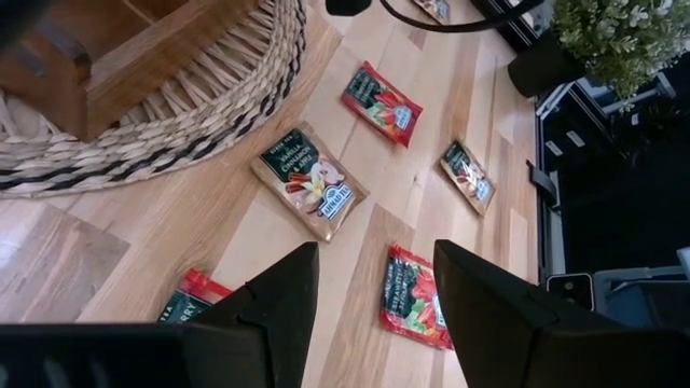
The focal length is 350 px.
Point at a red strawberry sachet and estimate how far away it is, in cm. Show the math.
Position in the image: (372, 97)
Opposite edges: (352, 80), (413, 127)
Apparent size = sqrt((413 - 352)^2 + (127 - 80)^2) = 77 px
True size: about 7.4 cm
Depth = focal length * true size / apparent size = 350 * 7.4 / 77 = 33.6 cm
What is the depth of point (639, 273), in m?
1.330
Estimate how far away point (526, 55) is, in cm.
52.0
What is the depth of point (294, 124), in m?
0.268
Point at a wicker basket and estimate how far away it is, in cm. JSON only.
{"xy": [226, 93], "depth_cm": 23.6}
